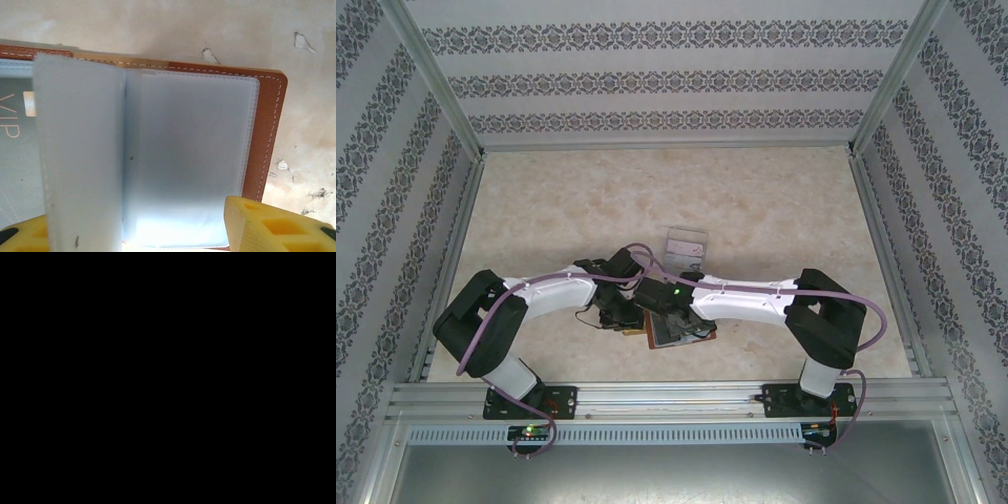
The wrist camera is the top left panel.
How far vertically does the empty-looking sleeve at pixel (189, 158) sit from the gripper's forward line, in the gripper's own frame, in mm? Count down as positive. -16
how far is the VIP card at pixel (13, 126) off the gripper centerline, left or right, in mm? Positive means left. +71
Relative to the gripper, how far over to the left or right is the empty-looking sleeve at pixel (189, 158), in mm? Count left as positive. -10
